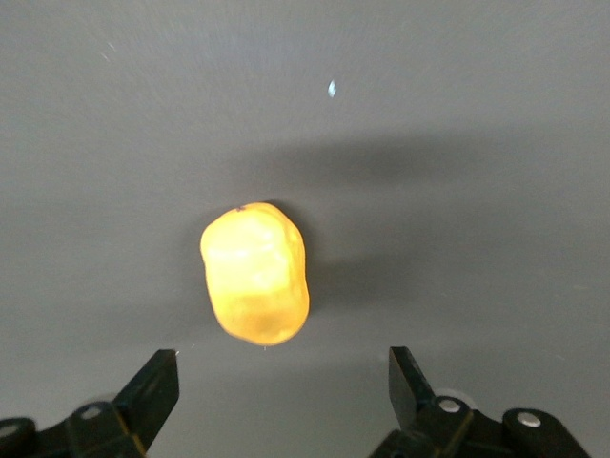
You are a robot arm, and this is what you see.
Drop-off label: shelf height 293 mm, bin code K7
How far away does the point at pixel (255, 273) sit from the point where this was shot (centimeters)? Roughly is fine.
21 centimeters.

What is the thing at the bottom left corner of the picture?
It's a black gripper finger with metal screws.

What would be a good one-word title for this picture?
Reaching

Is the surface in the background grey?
Yes, the background surface is grey.

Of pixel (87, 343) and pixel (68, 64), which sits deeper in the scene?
Pixel (87, 343).

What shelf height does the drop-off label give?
The label gives a shelf height of 293 mm.

